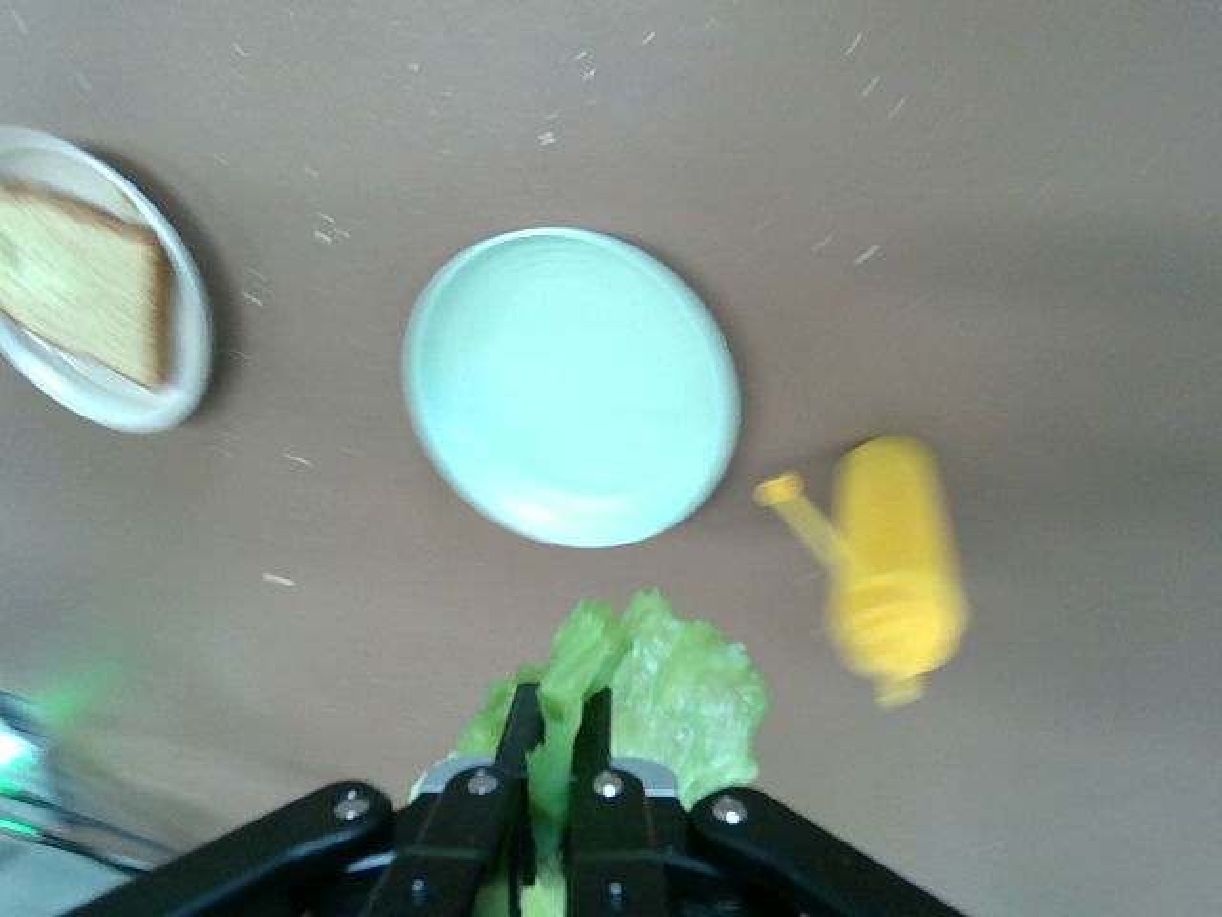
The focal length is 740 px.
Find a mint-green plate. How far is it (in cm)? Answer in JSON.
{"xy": [569, 386], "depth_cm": 45.4}
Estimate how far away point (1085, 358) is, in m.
0.370
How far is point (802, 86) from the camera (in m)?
0.351
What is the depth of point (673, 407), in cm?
43.9
